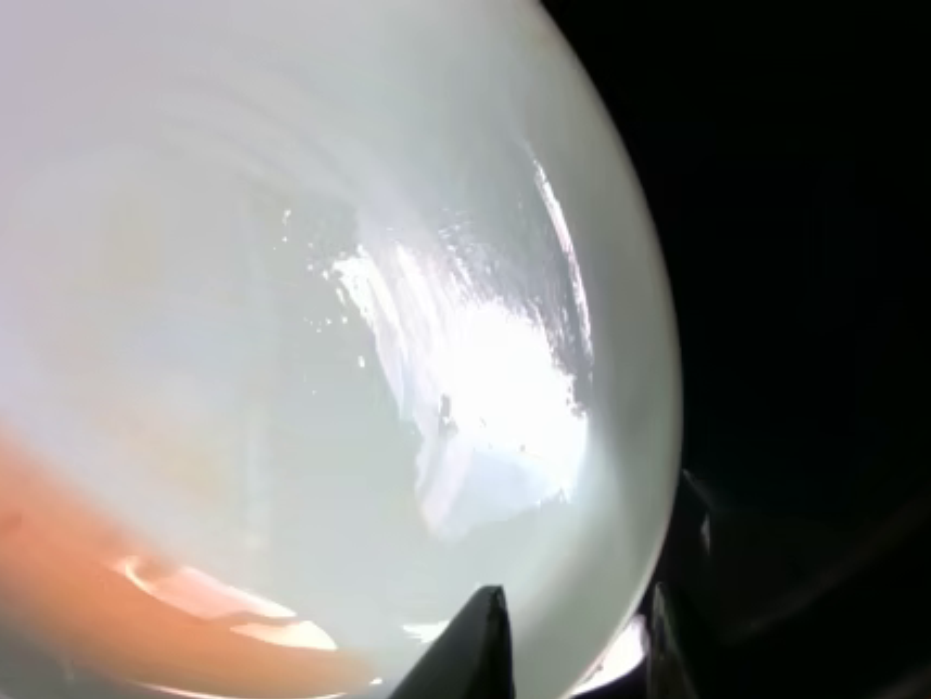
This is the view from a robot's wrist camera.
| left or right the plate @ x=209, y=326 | Left |
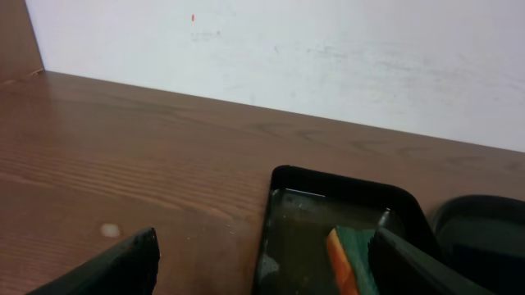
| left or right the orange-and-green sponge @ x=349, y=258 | Right |
